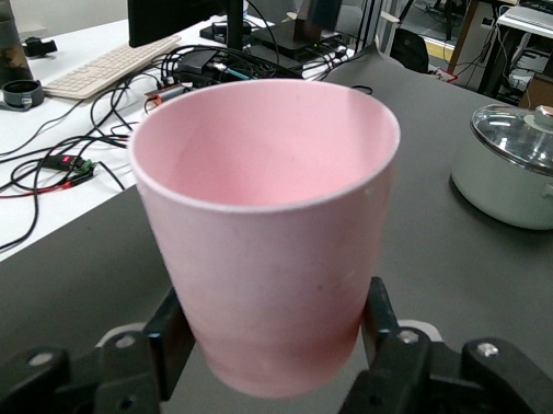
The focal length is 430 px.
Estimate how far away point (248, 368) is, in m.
0.12
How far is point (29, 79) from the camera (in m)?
0.96
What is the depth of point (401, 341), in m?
0.11
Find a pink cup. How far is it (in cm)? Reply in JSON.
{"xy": [263, 175], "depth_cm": 15.5}
